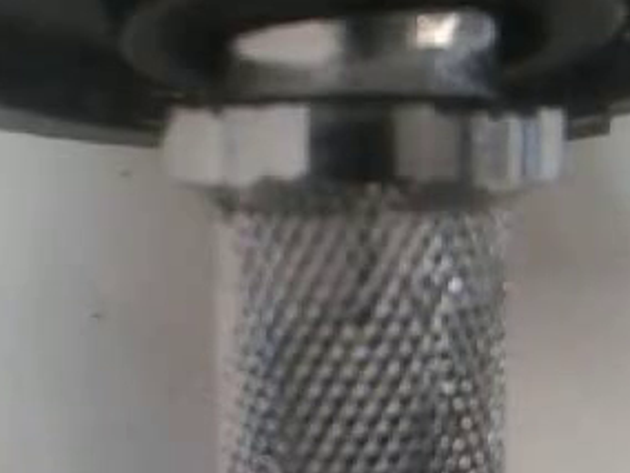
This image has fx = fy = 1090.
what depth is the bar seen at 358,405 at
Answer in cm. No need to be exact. around 8 cm
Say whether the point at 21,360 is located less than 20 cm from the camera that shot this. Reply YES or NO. YES
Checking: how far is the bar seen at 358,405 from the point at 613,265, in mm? around 75 mm
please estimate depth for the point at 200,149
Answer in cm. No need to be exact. around 8 cm
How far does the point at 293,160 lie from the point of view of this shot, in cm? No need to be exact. around 8 cm
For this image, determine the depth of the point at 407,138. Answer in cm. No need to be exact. around 8 cm
